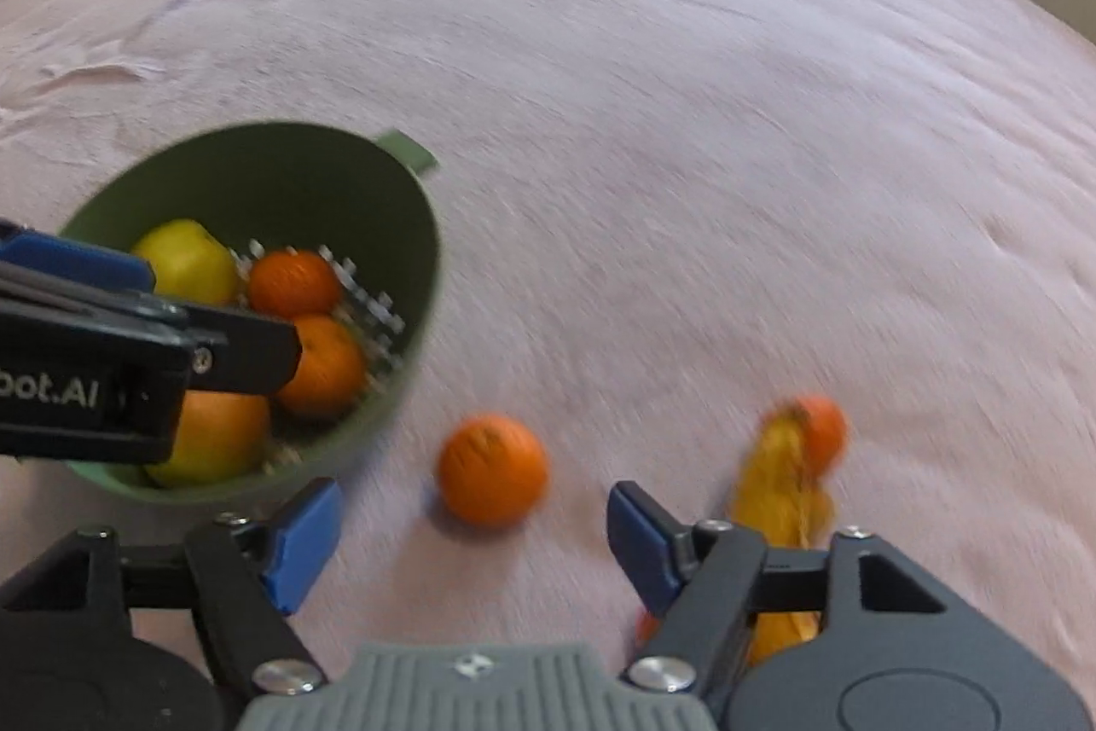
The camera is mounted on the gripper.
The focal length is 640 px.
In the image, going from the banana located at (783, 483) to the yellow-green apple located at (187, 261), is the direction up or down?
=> Up
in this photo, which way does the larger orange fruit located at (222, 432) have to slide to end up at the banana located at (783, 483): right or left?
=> Right
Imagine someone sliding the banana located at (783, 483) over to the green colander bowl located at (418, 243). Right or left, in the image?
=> Left
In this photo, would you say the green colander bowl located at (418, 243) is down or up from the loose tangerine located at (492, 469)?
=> Up
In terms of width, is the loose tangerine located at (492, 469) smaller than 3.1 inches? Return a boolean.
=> True
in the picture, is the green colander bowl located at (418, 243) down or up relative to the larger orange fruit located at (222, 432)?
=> Up
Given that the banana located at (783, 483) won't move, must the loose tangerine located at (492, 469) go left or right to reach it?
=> Right
